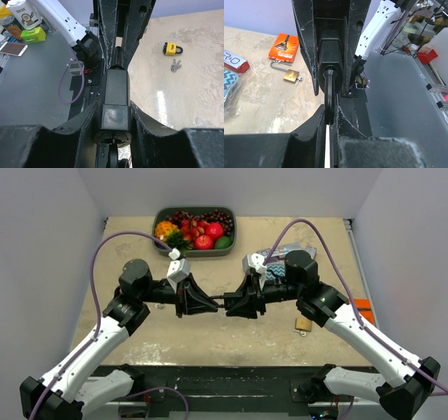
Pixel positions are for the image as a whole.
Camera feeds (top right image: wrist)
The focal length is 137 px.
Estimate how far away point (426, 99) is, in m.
0.68
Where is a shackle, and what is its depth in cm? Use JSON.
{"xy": [280, 68], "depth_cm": 55.7}
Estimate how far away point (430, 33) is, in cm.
126.7
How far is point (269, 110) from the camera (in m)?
0.44
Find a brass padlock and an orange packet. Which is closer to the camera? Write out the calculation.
Brass padlock: at (290, 74), depth ≈ 54.1 cm
Orange packet: at (284, 45), depth ≈ 62.7 cm
Compare the depths: 54.1 < 62.7
Answer: brass padlock
